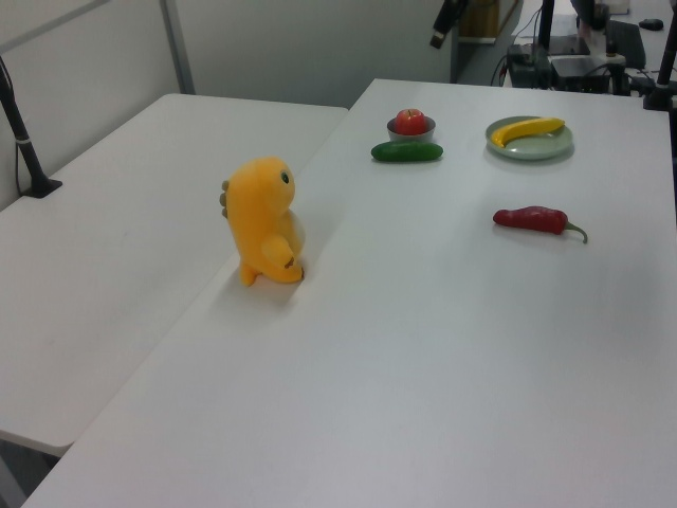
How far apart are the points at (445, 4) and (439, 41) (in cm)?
7.7
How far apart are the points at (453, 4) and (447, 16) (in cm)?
2.1
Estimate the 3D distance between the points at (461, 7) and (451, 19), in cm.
4.4
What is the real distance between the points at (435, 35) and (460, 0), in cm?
7.5
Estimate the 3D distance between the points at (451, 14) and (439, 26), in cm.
3.2
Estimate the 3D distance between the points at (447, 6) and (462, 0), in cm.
3.5
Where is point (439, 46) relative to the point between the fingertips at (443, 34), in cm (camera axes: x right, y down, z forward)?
-1.4, 3.3, -3.6
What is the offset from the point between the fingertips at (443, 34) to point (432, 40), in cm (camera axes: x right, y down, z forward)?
-2.7, 2.4, -3.6
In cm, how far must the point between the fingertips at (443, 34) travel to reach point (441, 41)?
5.3
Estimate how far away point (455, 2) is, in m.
1.093
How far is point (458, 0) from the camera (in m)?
1.108
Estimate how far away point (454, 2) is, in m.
1.092
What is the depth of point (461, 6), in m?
1.135
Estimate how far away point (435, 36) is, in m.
1.159
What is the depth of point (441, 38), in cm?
115.9
